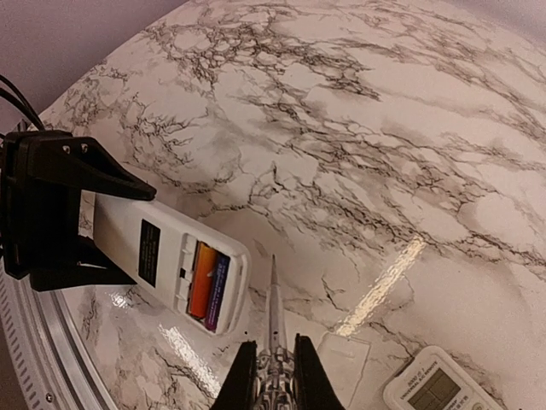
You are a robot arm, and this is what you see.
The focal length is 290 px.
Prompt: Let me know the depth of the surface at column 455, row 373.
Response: 13.6 centimetres

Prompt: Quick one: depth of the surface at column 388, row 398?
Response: 14.2 centimetres

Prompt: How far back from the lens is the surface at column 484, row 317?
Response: 16.4 centimetres

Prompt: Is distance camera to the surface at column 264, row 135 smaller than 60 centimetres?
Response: yes

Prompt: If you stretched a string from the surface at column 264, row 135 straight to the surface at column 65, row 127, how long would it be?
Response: 37.1 centimetres

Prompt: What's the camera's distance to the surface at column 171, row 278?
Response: 14.8 centimetres

